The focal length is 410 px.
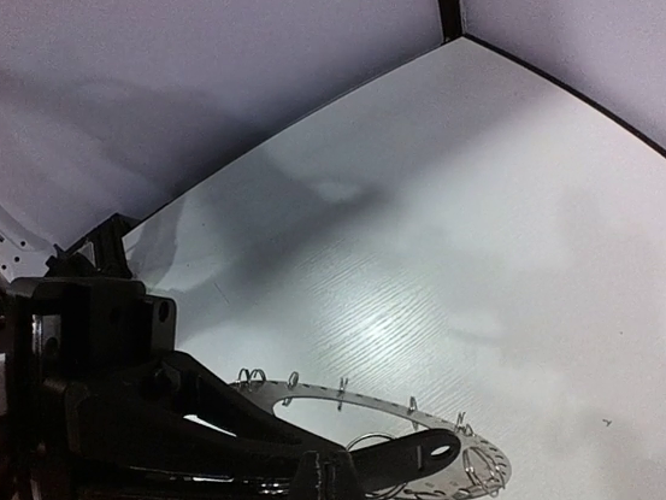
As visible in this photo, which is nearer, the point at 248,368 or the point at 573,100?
the point at 248,368

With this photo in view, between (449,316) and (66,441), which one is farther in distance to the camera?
(449,316)

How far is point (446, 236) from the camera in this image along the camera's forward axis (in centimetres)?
45.0

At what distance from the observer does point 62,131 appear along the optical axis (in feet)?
1.651

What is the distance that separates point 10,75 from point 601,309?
770 millimetres

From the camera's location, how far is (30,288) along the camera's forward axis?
9.5 cm

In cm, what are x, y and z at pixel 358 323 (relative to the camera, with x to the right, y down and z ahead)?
(2.6, 7.6, 42.1)

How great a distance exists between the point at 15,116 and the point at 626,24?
842 millimetres

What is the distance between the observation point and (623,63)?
434 millimetres

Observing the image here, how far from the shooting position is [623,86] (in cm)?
45.8

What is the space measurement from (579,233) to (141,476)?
1.505 feet

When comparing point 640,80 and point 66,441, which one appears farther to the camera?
point 640,80

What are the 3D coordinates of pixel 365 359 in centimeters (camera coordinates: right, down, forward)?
(3.2, 10.8, 39.7)

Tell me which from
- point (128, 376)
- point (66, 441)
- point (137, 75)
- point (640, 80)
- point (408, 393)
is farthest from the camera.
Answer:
point (137, 75)

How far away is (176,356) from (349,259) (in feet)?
1.105

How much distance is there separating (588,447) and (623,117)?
472 millimetres

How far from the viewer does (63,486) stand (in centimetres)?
8.5

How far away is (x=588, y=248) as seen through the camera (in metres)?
0.392

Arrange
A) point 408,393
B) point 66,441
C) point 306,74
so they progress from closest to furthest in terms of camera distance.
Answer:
point 66,441 → point 408,393 → point 306,74

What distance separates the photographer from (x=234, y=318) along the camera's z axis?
1.524 ft

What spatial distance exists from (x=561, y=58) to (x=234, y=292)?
0.600 meters

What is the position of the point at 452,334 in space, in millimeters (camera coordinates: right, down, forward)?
(117, 82, 386)

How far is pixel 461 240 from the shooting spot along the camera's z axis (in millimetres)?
442
